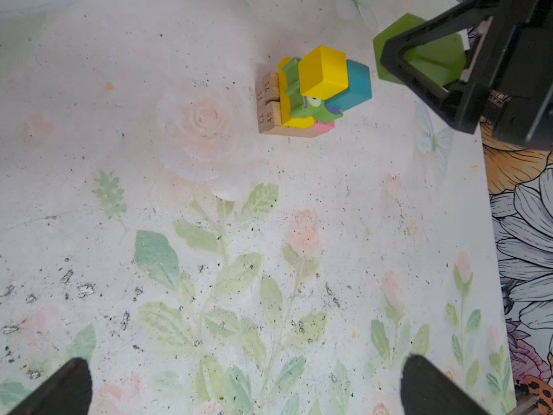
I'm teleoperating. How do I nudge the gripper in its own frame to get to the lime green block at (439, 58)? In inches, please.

Reaching the lime green block at (439, 58) means the fingers travel 5.1in right, 2.6in up and 6.6in forward.

